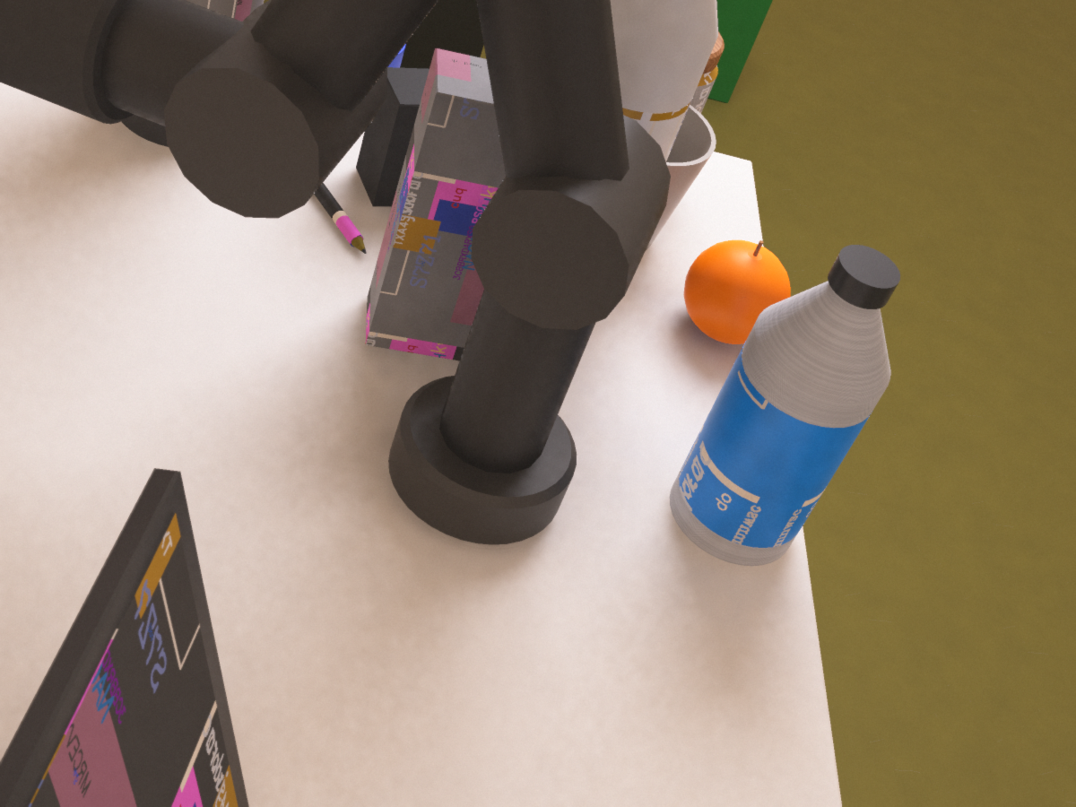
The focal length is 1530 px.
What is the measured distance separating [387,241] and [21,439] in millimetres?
211

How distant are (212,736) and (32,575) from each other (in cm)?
20.1

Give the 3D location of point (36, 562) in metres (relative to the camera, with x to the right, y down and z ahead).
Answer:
(-0.219, 0.070, 0.671)

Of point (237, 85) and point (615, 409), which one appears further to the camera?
point (615, 409)

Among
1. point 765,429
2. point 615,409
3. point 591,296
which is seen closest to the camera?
point 591,296

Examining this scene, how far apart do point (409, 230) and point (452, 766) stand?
0.271m

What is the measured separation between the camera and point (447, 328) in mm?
823

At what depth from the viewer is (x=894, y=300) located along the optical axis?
2593 mm

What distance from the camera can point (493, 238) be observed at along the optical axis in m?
0.638

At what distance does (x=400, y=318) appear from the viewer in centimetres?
81.6

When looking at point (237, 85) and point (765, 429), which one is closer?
point (237, 85)

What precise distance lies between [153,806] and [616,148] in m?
0.319

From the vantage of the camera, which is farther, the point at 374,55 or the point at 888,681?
the point at 888,681

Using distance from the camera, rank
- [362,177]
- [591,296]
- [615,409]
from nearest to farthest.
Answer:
[591,296]
[615,409]
[362,177]

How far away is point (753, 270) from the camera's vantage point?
88.1 cm

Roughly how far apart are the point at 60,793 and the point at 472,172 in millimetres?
431

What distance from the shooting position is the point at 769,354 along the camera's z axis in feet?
2.352

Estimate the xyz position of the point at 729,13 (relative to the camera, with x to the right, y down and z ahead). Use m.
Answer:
(0.345, -0.703, 2.768)

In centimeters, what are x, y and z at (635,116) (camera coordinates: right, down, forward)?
(5.0, -14.8, 78.8)

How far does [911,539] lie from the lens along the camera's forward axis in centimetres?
218.1

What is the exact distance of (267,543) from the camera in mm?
714

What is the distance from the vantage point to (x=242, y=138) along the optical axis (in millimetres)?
618

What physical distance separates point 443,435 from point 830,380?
7.35 inches
